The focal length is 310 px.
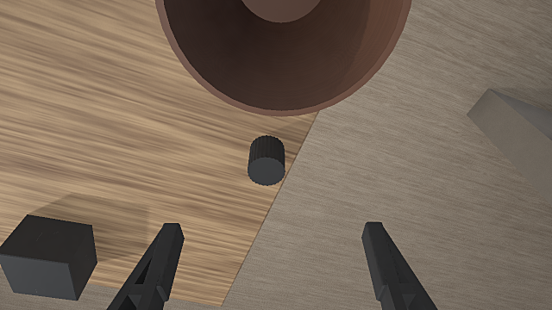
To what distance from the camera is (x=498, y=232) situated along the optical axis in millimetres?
1616

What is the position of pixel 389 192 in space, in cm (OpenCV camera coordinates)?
(52.3, 17.3, 145.0)

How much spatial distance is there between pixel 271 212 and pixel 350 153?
49.3cm

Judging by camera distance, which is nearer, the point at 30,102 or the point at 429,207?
the point at 30,102

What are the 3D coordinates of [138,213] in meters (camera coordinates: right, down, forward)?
(-0.136, 0.058, 0.312)

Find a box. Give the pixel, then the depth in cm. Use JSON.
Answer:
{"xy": [49, 257], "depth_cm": 28.6}

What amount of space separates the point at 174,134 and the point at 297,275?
1.786 metres

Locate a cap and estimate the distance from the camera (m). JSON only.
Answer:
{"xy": [266, 160], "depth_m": 0.233}

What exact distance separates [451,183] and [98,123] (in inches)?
59.03

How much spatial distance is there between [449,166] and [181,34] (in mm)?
1463

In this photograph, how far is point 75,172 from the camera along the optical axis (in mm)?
280

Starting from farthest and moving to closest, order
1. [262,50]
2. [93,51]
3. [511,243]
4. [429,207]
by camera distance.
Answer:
[511,243] > [429,207] > [93,51] > [262,50]

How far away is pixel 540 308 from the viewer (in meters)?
2.093

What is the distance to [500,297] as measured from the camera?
6.593 ft

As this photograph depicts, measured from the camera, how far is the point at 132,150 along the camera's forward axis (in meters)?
0.264

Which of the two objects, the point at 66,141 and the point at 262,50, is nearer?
the point at 262,50

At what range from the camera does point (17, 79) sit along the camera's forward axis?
0.226 m

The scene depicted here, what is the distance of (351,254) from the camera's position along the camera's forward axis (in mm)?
1741

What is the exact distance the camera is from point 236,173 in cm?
27.9
